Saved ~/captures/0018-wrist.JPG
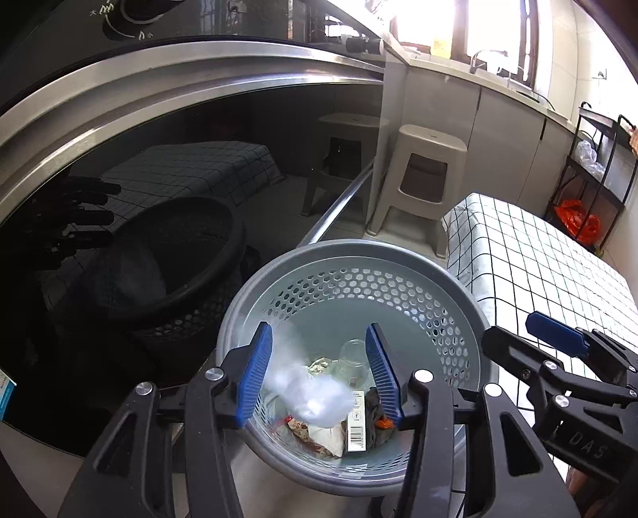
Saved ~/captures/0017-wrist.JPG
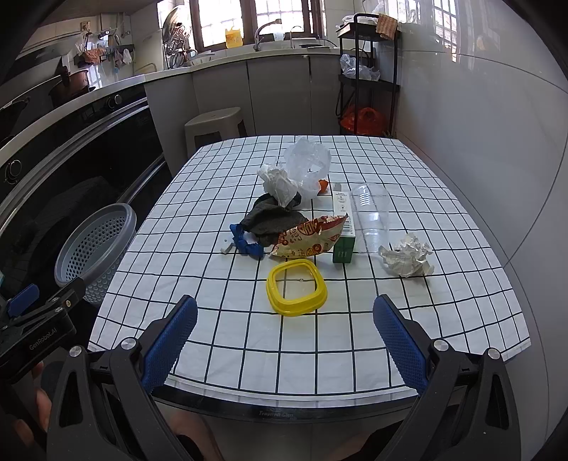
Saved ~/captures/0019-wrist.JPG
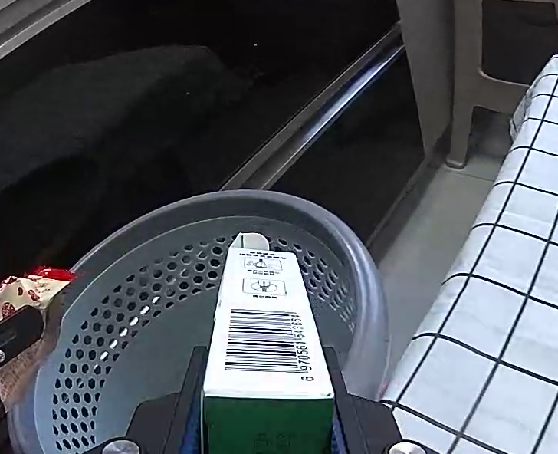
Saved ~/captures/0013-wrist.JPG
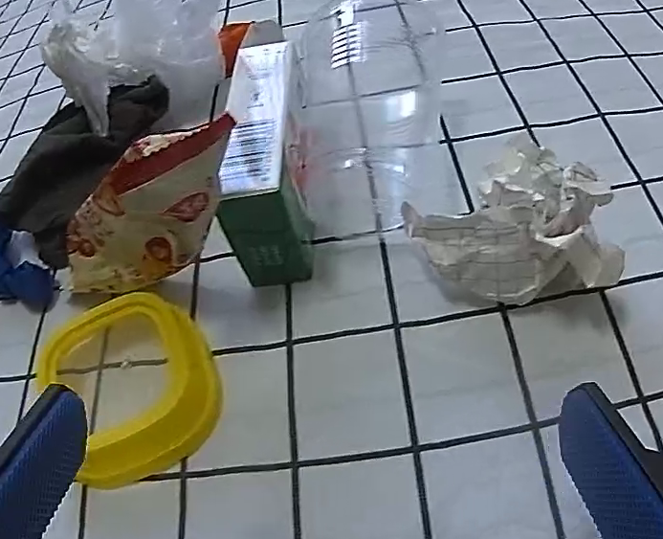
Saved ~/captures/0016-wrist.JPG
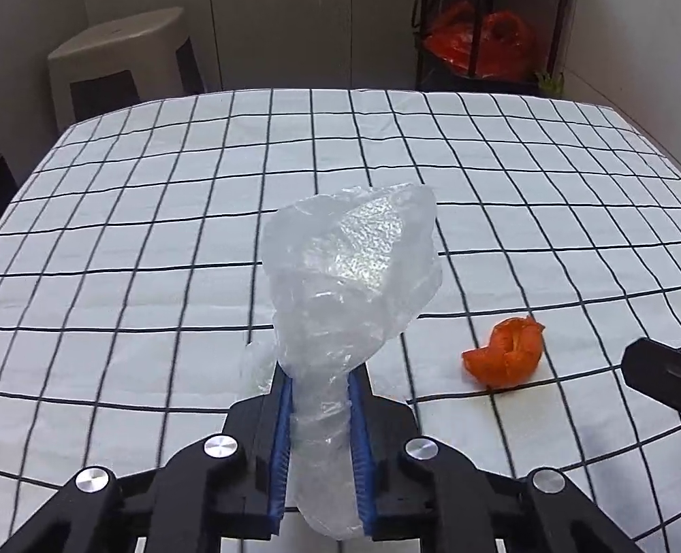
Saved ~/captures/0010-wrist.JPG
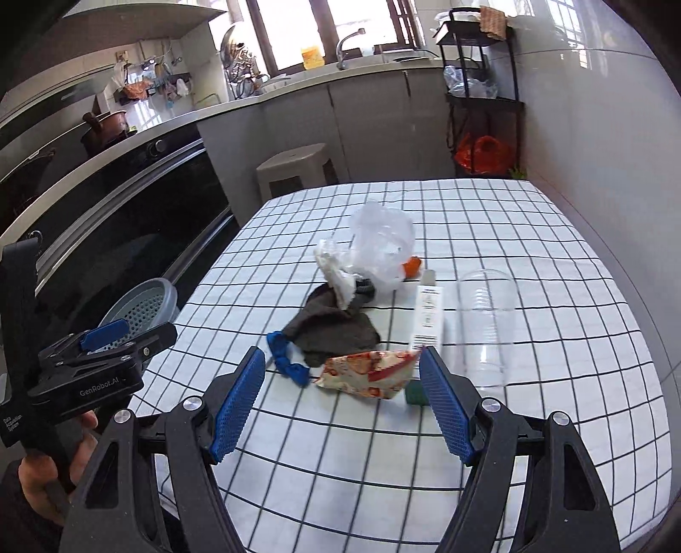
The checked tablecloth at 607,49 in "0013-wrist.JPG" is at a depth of 289 mm.
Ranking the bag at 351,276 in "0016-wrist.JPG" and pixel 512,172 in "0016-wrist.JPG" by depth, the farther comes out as pixel 512,172 in "0016-wrist.JPG".
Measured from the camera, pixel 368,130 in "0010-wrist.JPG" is 1048 mm away.
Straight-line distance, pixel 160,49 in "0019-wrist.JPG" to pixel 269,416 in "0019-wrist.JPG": 399 mm.
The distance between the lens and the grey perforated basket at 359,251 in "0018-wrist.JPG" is 294 mm.
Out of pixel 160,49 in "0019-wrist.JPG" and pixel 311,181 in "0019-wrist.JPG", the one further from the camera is pixel 311,181 in "0019-wrist.JPG".
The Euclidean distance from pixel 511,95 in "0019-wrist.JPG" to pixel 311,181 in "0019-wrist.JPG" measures 496 mm.
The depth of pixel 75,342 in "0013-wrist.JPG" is 213 mm.
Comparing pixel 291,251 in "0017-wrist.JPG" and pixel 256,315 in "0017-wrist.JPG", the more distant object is pixel 291,251 in "0017-wrist.JPG".
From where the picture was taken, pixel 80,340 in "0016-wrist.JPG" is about 202 mm away.
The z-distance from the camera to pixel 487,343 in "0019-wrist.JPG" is 235 mm.
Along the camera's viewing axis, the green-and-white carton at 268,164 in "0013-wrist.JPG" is 200 mm out.
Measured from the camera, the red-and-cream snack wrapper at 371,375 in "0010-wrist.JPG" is 170 mm away.
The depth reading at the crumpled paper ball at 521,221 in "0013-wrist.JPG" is 183 mm.
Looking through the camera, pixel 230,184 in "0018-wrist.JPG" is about 549 mm away.
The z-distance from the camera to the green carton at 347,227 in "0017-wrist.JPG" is 263 mm.
